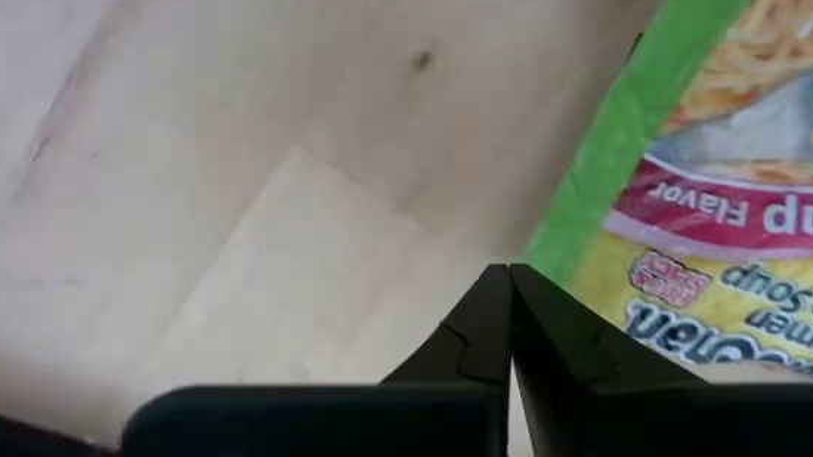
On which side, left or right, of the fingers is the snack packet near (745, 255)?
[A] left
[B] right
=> B
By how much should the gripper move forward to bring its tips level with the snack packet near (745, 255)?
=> 0.9 centimetres
